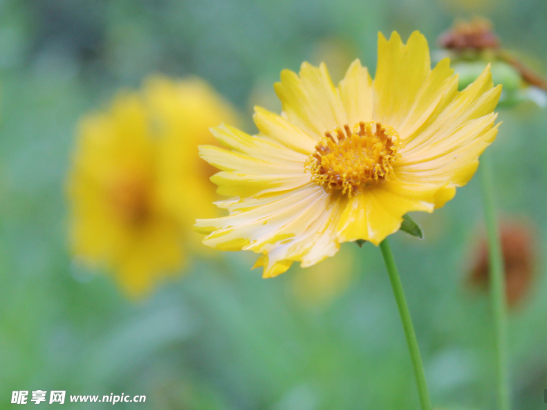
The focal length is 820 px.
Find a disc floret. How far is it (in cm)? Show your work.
Position in the image: (355, 157)
Opposite edges: (312, 173), (400, 140)
Size in pixels = √((400 − 312)² + (173 − 140)²) = 94 px
True size ≈ 1.5 cm
Depth = focal length × true size / size in pixels = 820 × 1.5 / 94 = 13.1 cm
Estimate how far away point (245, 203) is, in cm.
12.7
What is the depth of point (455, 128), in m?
0.125
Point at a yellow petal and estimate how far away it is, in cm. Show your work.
Position in the image: (279, 227)
Opposite edges: (197, 229), (334, 223)
Size in pixels = √((334 − 197)² + (229 − 223)²) = 137 px
True size ≈ 2.0 cm
Depth = focal length × true size / size in pixels = 820 × 2.0 / 137 = 12.0 cm
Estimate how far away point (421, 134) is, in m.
0.134
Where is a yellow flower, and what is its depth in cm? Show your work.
Position in the image: (349, 155)
Opposite edges: (198, 229), (492, 83)
Size in pixels = √((492 − 198)² + (229 − 83)²) = 328 px
True size ≈ 5.2 cm
Depth = focal length × true size / size in pixels = 820 × 5.2 / 328 = 13.0 cm
